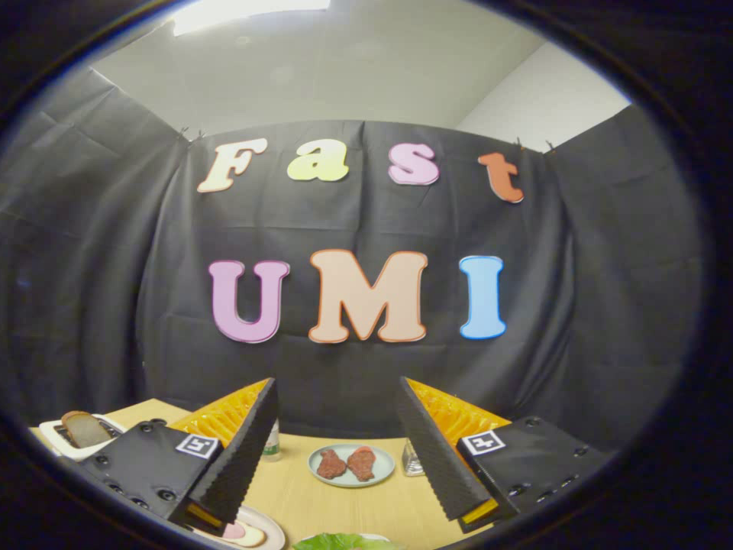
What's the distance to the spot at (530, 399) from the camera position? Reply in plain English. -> The camera is 67.5 cm from the spot at (530, 399).
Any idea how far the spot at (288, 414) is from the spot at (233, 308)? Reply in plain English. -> That's roughly 44.0 cm.
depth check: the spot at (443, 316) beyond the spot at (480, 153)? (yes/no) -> No
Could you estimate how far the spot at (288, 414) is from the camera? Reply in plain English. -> It's roughly 66.6 cm from the lens.
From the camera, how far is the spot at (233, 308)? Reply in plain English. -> 72.0 cm from the camera.
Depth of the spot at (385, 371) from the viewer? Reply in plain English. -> Roughly 69.9 cm from the viewpoint.
